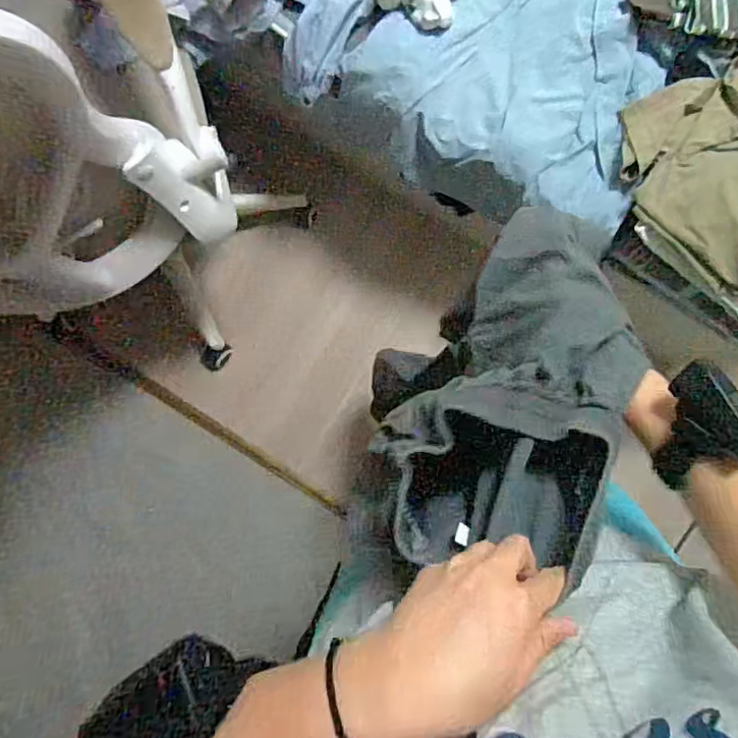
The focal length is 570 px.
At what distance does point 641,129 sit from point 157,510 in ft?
4.266

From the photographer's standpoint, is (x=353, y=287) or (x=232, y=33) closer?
(x=232, y=33)

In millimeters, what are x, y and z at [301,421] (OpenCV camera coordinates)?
(-140, 108, 1414)

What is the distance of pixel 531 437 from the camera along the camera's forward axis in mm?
423

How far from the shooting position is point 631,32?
717mm

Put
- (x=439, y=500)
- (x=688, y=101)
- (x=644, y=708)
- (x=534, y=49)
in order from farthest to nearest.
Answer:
(x=534, y=49)
(x=688, y=101)
(x=439, y=500)
(x=644, y=708)

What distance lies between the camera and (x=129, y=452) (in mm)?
1460

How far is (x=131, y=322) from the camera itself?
1.400m

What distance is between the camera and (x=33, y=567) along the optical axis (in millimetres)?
1473

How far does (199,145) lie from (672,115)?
2.136ft

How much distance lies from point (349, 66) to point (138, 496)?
107.9cm

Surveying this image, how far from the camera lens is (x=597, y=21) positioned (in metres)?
0.735

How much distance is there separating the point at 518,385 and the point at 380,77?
1.940 ft

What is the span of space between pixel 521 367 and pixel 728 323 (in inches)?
22.14

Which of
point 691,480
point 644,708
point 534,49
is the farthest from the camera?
point 534,49

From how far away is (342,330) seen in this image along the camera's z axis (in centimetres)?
135.9

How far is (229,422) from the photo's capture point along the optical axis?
143.3 centimetres

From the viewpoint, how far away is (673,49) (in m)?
0.717

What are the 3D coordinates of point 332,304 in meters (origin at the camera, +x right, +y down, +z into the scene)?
(-0.073, -0.160, 1.351)

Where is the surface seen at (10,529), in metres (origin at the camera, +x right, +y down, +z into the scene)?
(-0.751, 0.324, 1.466)

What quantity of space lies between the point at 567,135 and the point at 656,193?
163mm

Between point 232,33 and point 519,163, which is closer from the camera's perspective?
point 519,163

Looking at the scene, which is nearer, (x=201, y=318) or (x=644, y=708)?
(x=644, y=708)
